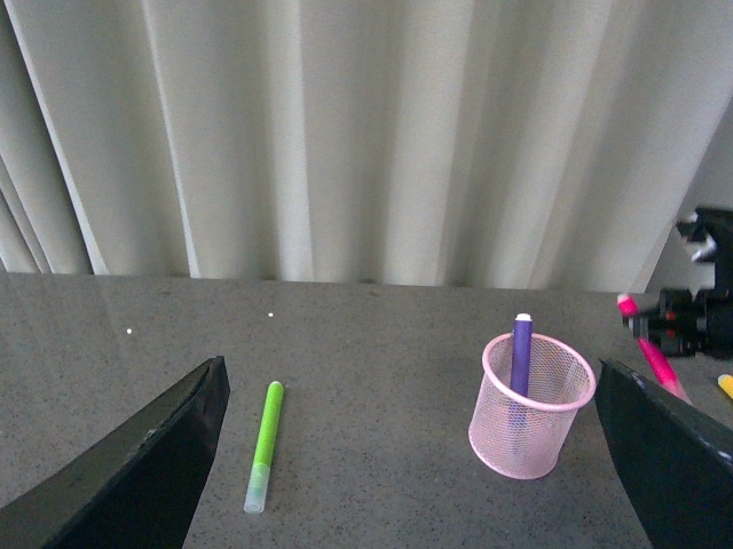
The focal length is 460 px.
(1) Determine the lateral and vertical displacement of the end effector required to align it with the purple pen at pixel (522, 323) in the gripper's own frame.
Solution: right: 12.5 centimetres, down: 15.7 centimetres
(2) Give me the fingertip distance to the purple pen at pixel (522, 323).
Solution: 31.6 centimetres
